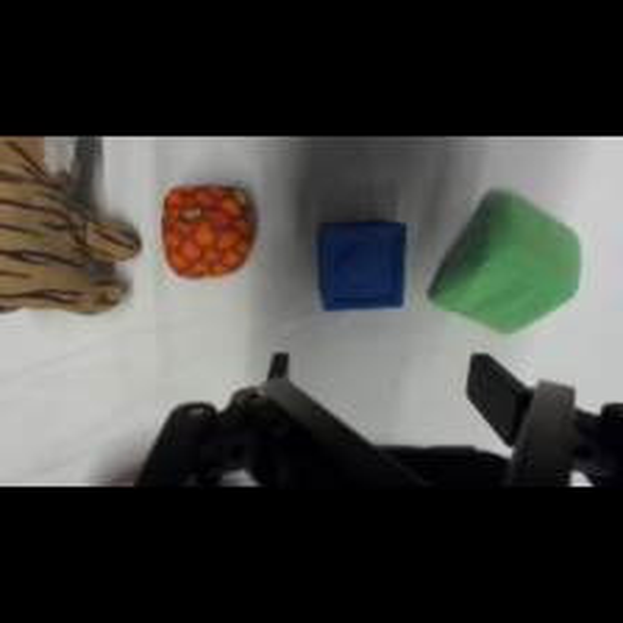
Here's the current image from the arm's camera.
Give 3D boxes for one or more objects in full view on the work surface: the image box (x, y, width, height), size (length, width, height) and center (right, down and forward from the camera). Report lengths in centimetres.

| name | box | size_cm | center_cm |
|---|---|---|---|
| orange patterned beanbag | [161, 186, 92, 95] | [6.0, 5.7, 5.5] | [-7.0, -5.4, 23.5] |
| green block | [428, 195, 153, 139] | [9.4, 8.1, 4.6] | [15.0, -3.3, 25.4] |

